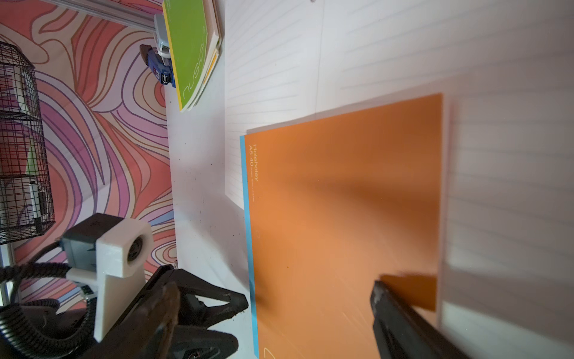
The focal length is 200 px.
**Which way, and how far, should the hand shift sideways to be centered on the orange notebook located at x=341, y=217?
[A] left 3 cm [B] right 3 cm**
B

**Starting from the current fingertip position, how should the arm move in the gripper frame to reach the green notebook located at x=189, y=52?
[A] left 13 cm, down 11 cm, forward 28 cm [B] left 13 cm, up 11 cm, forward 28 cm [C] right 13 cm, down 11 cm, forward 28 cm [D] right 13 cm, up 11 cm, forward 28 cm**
B

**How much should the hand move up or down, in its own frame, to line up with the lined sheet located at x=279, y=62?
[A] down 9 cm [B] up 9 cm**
B

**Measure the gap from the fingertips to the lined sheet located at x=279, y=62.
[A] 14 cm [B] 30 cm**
A

